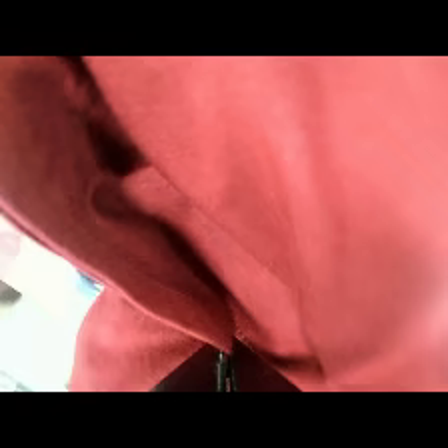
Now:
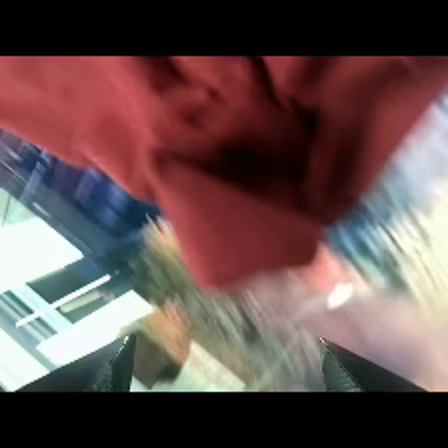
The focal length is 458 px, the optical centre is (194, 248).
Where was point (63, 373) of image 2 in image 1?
on the gripper
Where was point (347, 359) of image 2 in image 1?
on the gripper
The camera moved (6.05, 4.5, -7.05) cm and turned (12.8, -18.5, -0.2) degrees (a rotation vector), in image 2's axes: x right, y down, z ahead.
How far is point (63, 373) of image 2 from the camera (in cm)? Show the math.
In image 1: it moves with the camera, so can't triangulate
Depth ~ 14.7 cm
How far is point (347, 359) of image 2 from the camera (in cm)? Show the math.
In image 1: it moves with the camera, so can't triangulate
Depth ~ 16.5 cm
